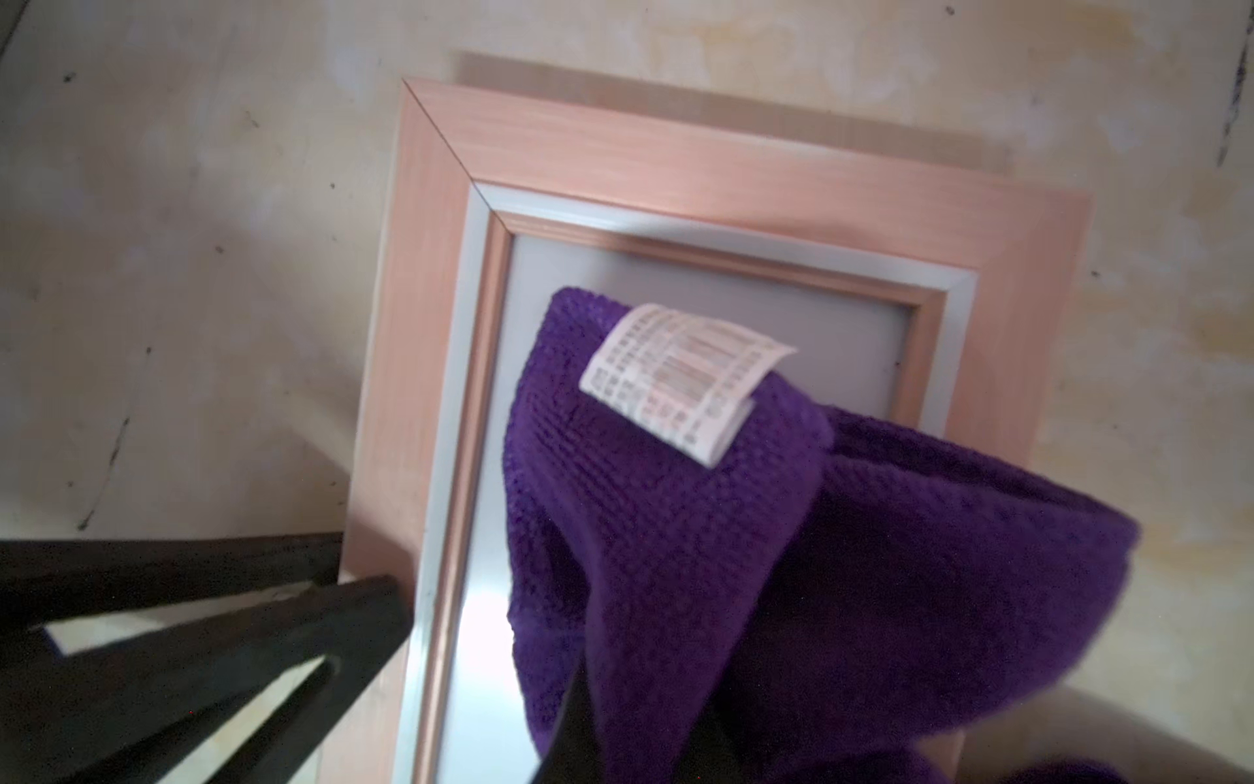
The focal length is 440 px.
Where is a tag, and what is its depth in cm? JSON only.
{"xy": [676, 368], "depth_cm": 6.9}
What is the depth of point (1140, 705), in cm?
11.1
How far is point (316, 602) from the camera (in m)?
0.091
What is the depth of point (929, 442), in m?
0.082
